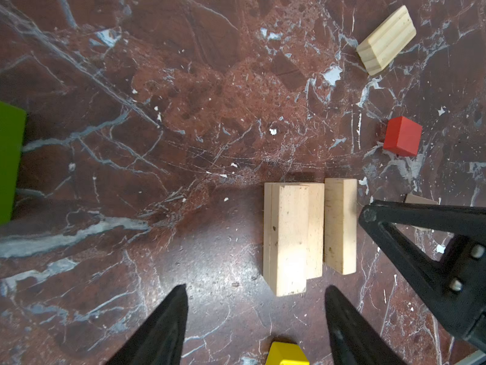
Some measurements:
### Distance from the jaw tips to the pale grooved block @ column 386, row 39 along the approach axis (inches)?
6.3 inches

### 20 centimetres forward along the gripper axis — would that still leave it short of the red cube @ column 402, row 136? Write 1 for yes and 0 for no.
0

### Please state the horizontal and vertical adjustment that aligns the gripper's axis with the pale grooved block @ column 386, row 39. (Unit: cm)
12.1 centimetres right, 11.3 centimetres up

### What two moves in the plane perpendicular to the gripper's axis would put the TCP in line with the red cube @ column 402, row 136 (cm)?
14.4 centimetres right, 3.5 centimetres up

